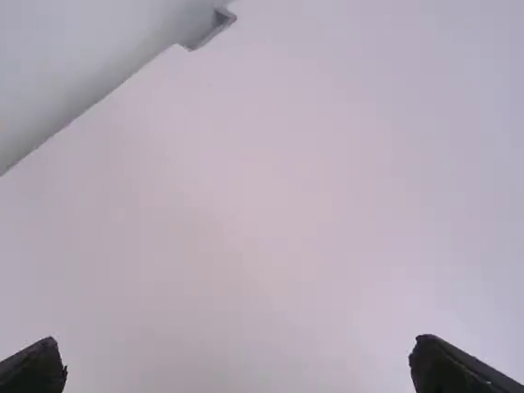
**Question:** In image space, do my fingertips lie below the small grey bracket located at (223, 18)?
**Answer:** Yes

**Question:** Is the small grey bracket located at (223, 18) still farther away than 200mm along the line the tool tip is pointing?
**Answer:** Yes

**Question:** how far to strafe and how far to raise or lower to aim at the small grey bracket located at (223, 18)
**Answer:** Left by 15mm and up by 103mm

